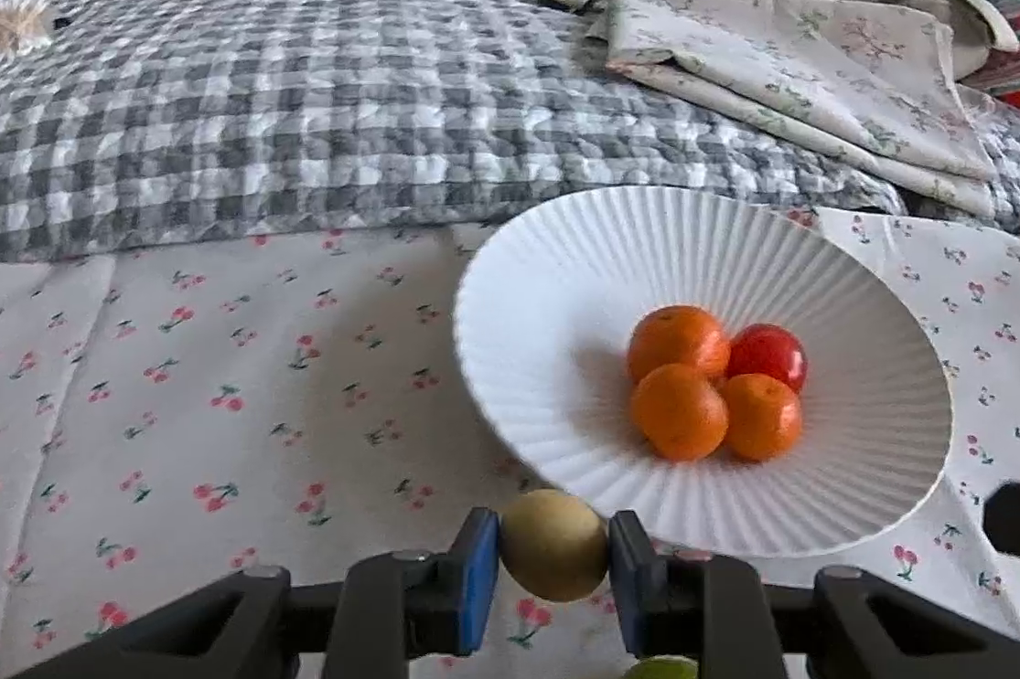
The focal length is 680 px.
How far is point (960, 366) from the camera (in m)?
0.331
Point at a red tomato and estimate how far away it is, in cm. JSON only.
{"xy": [769, 350], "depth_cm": 27.6}
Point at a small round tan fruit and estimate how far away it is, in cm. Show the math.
Pixel: (555, 552)
Edge pixels: (553, 490), (553, 600)
Apparent span = 600 - 490 = 110 px
Physical span ~ 2.4 cm
Distance = focal length * physical span / apparent span = 680 * 2.4 / 110 = 14.8 cm
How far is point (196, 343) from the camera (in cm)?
28.5
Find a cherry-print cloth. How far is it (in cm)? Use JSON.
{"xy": [58, 450], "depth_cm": 23.4}
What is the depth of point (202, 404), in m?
0.262
